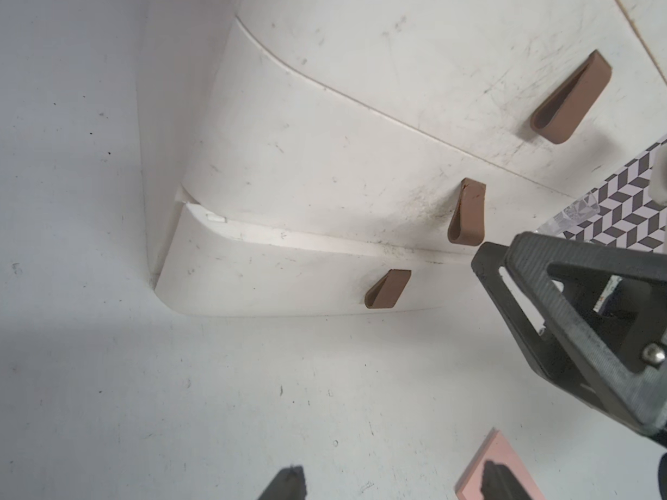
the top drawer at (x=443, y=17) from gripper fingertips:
130 mm.
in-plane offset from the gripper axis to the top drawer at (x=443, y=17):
Right 21 mm and up 102 mm.
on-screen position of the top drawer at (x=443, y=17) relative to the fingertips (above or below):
Above.
